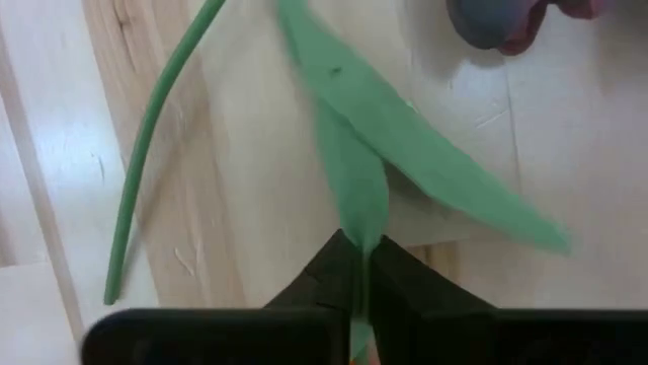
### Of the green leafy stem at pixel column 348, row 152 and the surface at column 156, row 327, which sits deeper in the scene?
The green leafy stem at pixel column 348, row 152.

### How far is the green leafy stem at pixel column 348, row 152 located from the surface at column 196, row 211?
0.061 m.

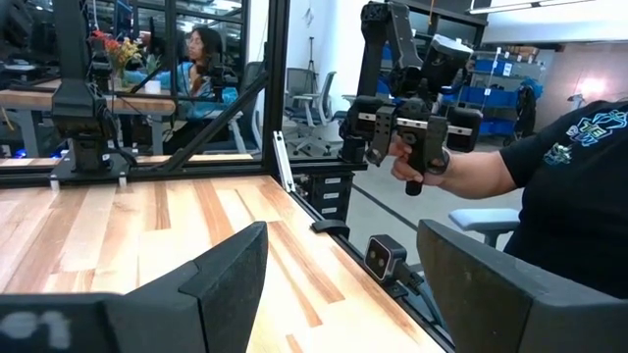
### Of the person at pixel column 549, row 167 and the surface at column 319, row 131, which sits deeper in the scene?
The surface at column 319, row 131.

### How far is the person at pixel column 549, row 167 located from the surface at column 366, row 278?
0.381 m.

